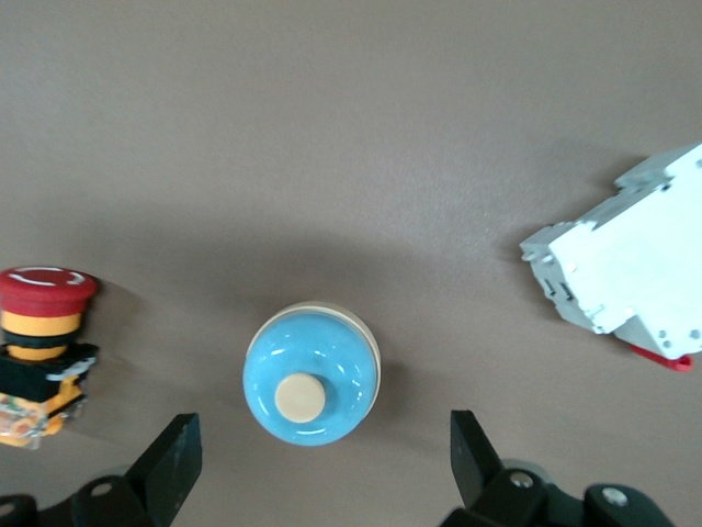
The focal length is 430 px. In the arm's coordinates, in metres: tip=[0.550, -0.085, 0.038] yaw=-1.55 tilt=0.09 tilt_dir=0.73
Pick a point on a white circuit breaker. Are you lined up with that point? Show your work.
White circuit breaker: at (624, 270)
Where the gripper would land: (327, 412)
Offset right in the image ≈ 0.117 m
Offset up in the image ≈ 0.057 m
Image right, in the arm's axes = (cos(yaw), sin(yaw)) = (cos(-1.55), sin(-1.55)) = (0.021, -1.000)
Image up, in the arm's axes = (-sin(yaw), cos(yaw)) = (1.000, 0.021)
Move = offset right * image right + offset up * image up = 0.117 * (0.021, -1.000) + 0.057 * (1.000, 0.021) = (0.059, -0.116) m
New position = tip + move = (0.550, -0.085) + (0.059, -0.116) = (0.609, -0.201) m
Length of the move = sqrt(0.059^2 + (-0.116)^2) = 0.130 m
Lined up (within 0.02 m)? 0.130 >= 0.02, so no
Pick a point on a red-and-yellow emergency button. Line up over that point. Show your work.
Red-and-yellow emergency button: at (37, 342)
Where the gripper would land: (327, 412)
Offset right in the image ≈ -0.128 m
Offset up in the image ≈ 0.027 m
Image right, in the arm's axes = (cos(yaw), sin(yaw)) = (cos(-1.55), sin(-1.55)) = (0.021, -1.000)
Image up, in the arm's axes = (-sin(yaw), cos(yaw)) = (1.000, 0.021)
Move = offset right * image right + offset up * image up = -0.128 * (0.021, -1.000) + 0.027 * (1.000, 0.021) = (0.024, 0.129) m
New position = tip + move = (0.550, -0.085) + (0.024, 0.129) = (0.574, 0.044) m
Length of the move = sqrt(0.024^2 + 0.129^2) = 0.131 m
Lined up before the move (within 0.02 m)? 0.131 >= 0.02, so no
